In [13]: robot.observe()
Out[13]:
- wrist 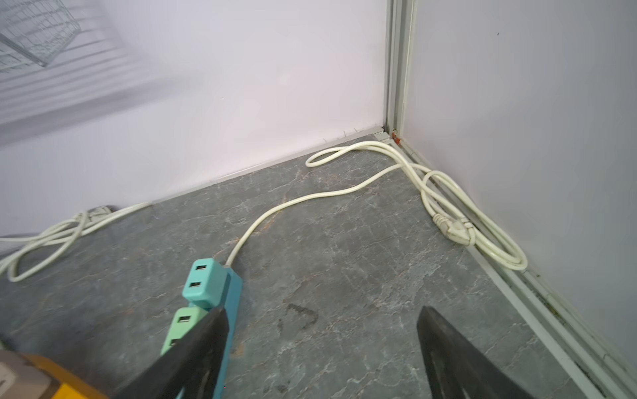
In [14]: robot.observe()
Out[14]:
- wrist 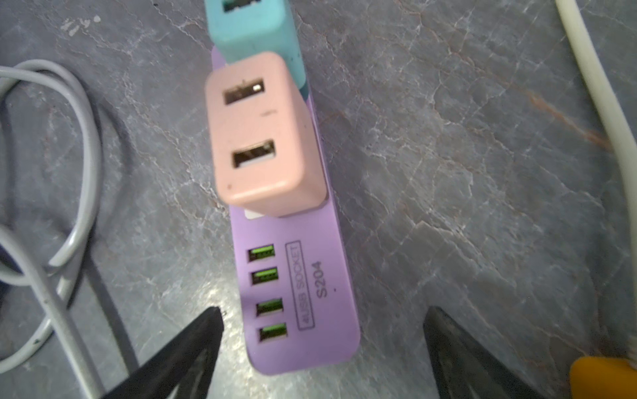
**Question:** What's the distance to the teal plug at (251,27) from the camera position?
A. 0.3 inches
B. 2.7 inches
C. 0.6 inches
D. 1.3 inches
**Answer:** B. 2.7 inches

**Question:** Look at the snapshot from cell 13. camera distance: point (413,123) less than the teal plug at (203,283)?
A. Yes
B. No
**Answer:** B. No

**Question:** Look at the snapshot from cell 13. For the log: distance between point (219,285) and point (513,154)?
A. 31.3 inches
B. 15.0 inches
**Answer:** B. 15.0 inches

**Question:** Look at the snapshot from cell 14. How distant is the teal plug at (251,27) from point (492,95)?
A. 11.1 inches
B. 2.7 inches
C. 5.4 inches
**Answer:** C. 5.4 inches

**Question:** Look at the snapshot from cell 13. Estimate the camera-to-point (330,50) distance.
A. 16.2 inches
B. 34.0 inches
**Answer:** A. 16.2 inches

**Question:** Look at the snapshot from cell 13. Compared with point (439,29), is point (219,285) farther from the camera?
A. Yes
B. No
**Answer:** B. No

